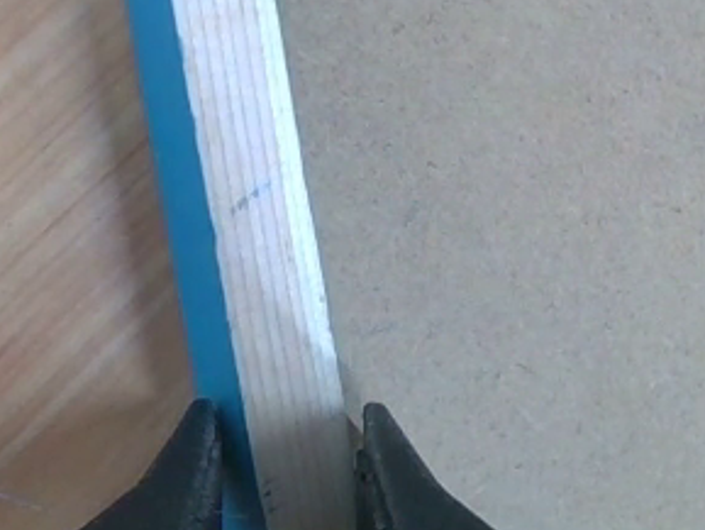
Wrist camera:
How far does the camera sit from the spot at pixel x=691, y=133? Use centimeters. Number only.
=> 18.0
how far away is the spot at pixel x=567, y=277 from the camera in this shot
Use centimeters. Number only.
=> 17.0
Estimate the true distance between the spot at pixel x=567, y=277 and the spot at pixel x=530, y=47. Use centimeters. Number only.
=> 3.7
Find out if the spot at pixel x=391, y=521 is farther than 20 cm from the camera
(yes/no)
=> No.
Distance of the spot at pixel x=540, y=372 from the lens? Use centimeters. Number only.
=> 16.9
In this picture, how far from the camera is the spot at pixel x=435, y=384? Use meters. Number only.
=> 0.161
